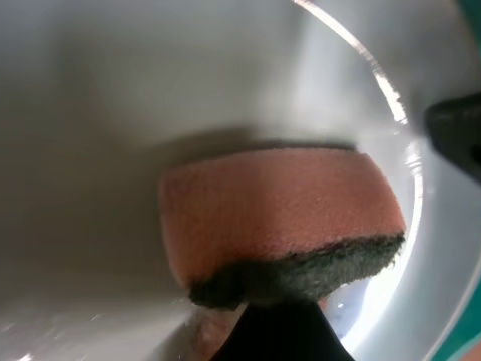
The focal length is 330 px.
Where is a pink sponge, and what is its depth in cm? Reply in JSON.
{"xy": [277, 226], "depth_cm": 7.0}
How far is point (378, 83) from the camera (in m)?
0.08
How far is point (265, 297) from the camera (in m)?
0.07
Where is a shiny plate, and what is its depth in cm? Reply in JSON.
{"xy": [111, 151], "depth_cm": 6.7}
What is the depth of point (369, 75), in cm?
8.2
